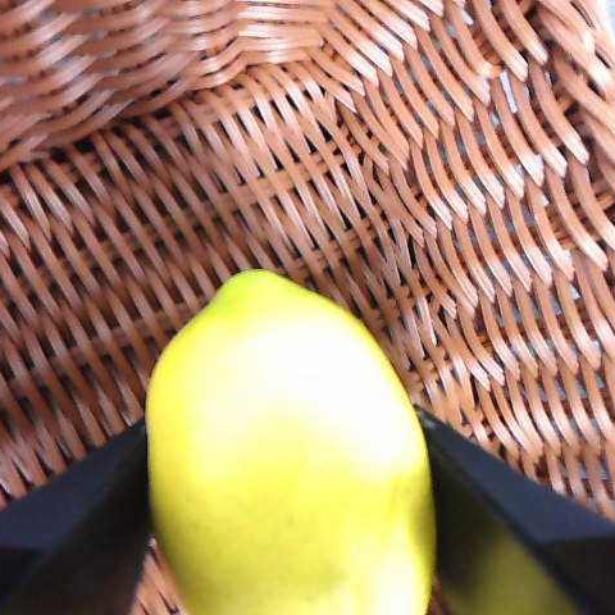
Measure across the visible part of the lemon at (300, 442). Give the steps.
True size ≈ 4.9 cm
Opposite edges: (147, 442), (424, 442)
Size in the image = 424 - 147 = 277 px
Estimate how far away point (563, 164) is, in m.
0.12
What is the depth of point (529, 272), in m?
0.14
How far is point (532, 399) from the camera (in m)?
0.15
